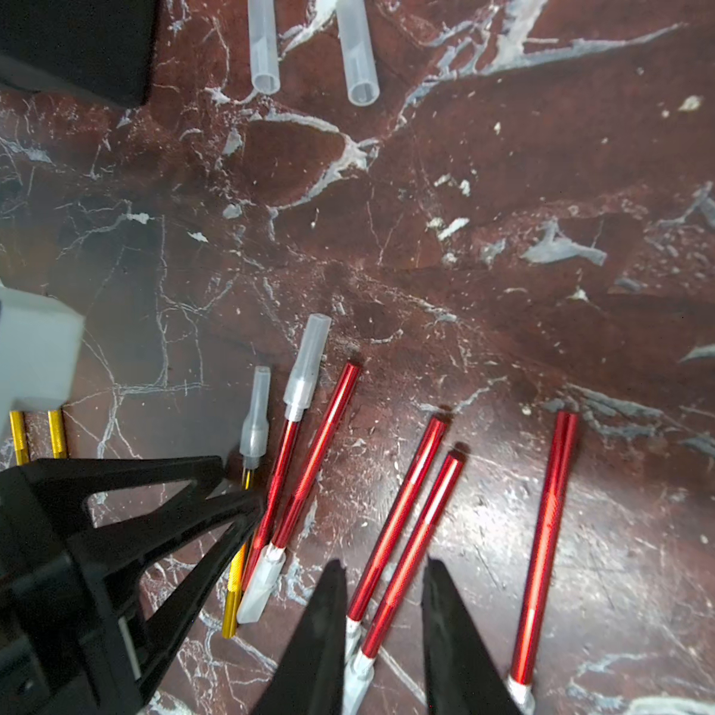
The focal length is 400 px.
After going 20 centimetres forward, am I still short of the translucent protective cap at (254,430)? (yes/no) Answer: no
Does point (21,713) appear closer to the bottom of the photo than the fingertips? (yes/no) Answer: yes
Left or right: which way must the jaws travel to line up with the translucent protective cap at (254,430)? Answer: left
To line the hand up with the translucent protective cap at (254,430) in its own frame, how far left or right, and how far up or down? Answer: left 6.3 centimetres, down 3.1 centimetres
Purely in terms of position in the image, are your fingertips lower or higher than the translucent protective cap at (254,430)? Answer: lower
